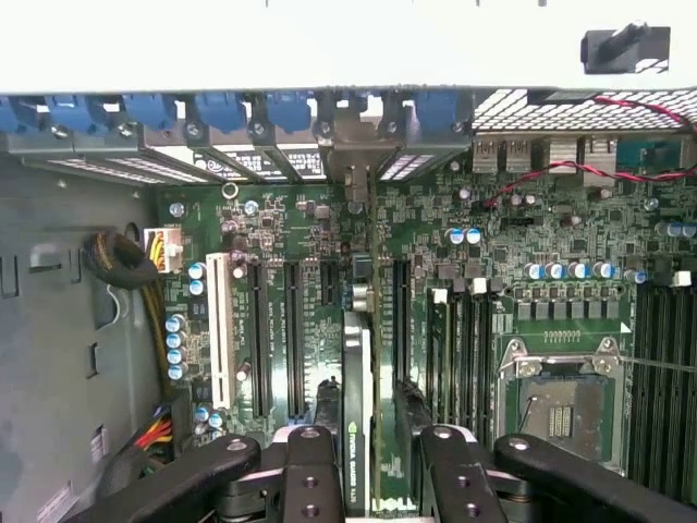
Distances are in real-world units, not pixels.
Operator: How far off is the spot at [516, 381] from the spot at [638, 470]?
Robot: 9.5 centimetres
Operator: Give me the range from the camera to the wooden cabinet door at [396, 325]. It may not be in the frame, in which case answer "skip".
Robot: skip
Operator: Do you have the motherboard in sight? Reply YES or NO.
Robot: YES
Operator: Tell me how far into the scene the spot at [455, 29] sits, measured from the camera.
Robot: 9.0 centimetres
